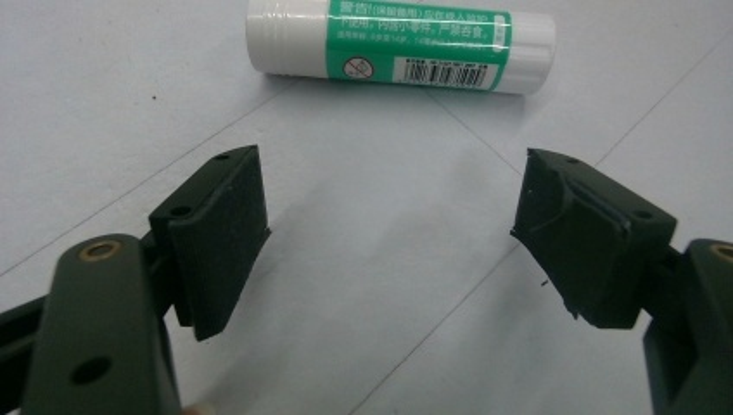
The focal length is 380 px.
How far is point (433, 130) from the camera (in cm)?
13.0
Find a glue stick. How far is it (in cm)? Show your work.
Pixel: (400, 44)
Edge pixels: (247, 30), (553, 55)
Apparent span = sqrt((553 - 247)^2 + (55 - 30)^2) = 307 px
True span: about 9.6 cm
Depth = focal length * true span / apparent span = 380 * 9.6 / 307 = 11.9 cm
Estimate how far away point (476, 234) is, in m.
0.116
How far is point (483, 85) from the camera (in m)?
0.124
